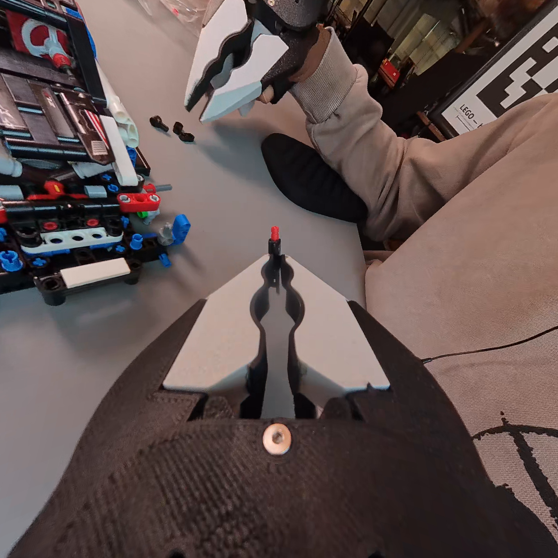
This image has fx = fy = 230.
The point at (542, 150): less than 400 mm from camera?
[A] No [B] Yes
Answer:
[B] Yes
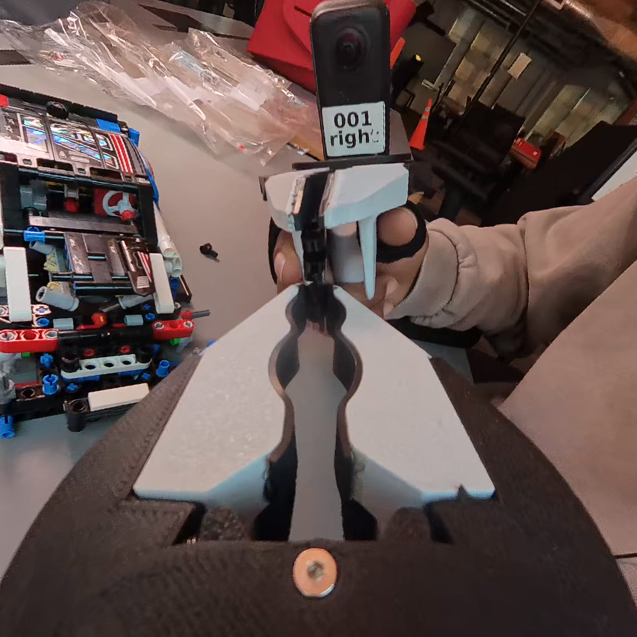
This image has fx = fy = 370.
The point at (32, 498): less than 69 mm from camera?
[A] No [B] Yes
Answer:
[A] No
